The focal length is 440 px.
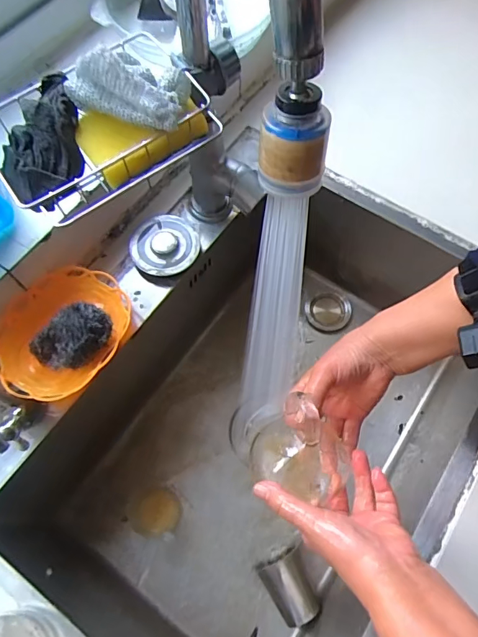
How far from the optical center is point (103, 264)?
55.0 cm

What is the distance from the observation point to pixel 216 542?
1.991 ft

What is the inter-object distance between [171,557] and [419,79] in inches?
39.22

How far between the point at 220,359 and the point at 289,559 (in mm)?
301

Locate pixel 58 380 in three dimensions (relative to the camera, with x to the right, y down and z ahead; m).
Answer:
(-0.189, 0.065, 0.467)

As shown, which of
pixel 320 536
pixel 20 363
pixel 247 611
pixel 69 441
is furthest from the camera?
pixel 69 441

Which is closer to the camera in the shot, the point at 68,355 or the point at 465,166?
the point at 68,355

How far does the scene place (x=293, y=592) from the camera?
545 millimetres

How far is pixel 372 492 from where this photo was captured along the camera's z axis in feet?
1.43

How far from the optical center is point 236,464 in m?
0.65

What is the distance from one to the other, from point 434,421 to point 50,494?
1.756 feet

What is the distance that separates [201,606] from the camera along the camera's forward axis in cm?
57.5

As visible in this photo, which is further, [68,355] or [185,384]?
[185,384]

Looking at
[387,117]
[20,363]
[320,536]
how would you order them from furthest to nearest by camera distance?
[387,117], [20,363], [320,536]

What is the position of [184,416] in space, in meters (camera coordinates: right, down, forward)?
(-0.083, 0.151, 0.679)

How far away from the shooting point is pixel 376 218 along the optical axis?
0.58 metres

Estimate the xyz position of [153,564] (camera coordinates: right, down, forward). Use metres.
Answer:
(-0.114, 0.326, 0.590)

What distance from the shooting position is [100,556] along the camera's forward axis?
0.59 meters

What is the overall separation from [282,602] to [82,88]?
1.950 feet

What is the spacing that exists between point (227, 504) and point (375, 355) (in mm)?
329

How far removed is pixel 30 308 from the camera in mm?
482

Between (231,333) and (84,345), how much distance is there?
318mm

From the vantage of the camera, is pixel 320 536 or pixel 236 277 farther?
pixel 236 277
